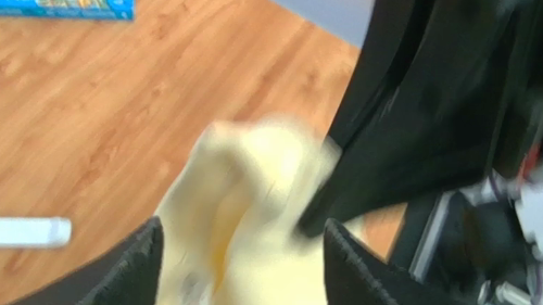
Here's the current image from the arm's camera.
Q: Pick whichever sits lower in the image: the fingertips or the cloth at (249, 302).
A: the cloth at (249, 302)
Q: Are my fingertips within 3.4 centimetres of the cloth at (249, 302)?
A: no
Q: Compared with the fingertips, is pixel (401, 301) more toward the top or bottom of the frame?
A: bottom
